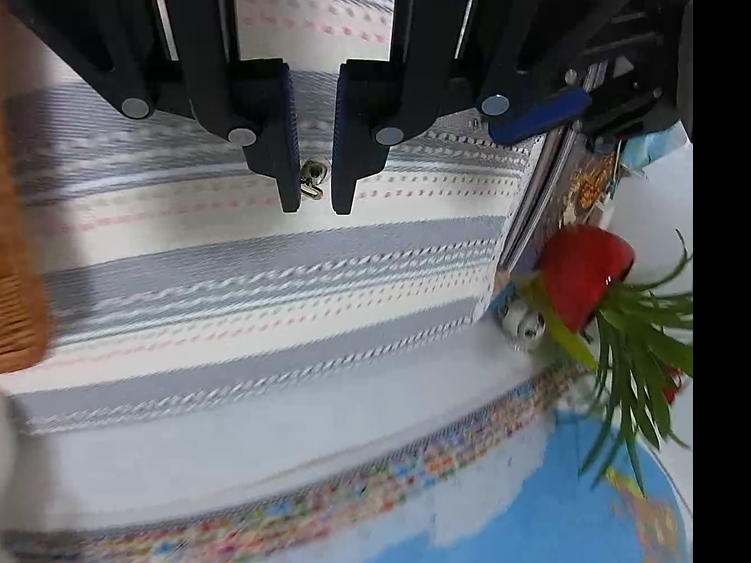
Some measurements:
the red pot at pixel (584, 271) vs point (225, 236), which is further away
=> red pot at pixel (584, 271)
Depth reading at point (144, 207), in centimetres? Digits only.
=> 19.1
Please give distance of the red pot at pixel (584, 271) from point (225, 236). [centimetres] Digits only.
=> 41.9
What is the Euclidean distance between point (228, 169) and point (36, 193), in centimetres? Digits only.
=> 12.9
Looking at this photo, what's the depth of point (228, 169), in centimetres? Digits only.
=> 20.6
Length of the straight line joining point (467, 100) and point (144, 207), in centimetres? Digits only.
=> 19.8
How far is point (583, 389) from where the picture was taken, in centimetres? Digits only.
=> 47.7
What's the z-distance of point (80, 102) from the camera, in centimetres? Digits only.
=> 13.0
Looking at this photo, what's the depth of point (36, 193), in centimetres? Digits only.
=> 14.1
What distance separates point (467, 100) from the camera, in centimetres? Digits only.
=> 7.0
